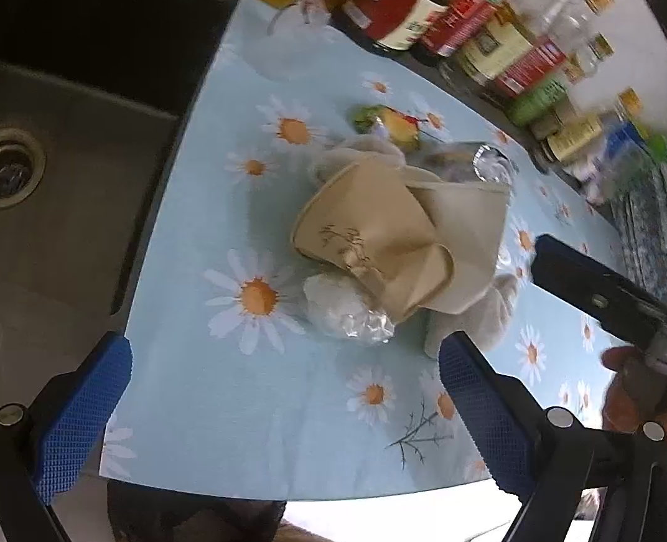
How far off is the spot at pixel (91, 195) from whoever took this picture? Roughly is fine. approx. 362 mm
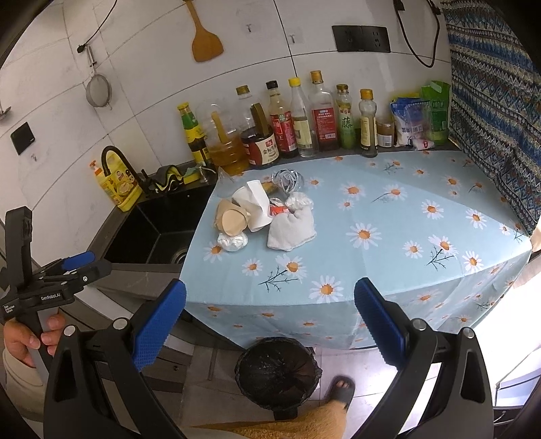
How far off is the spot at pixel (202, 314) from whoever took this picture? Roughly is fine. approx. 414 mm
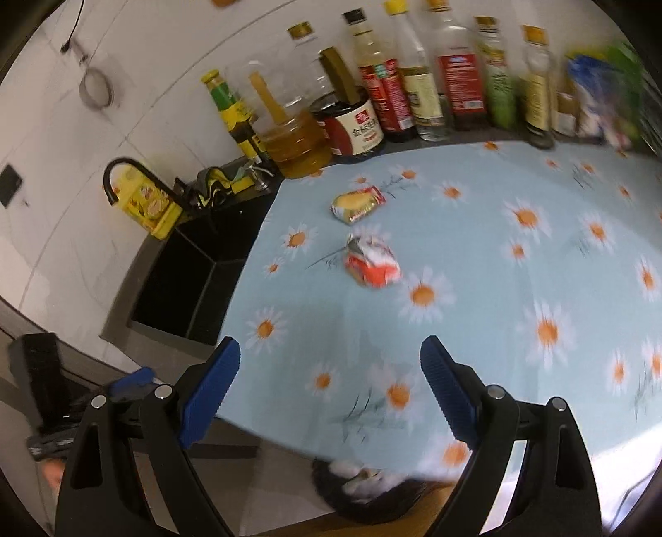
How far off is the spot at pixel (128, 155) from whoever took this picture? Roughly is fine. approx. 540 mm
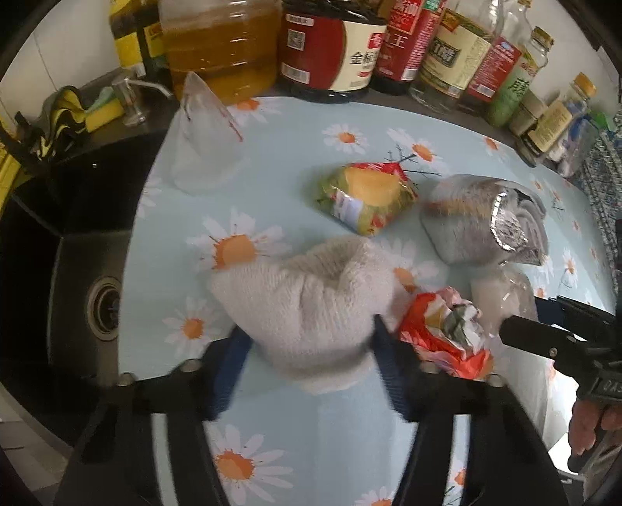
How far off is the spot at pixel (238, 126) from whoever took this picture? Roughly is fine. approx. 180 mm
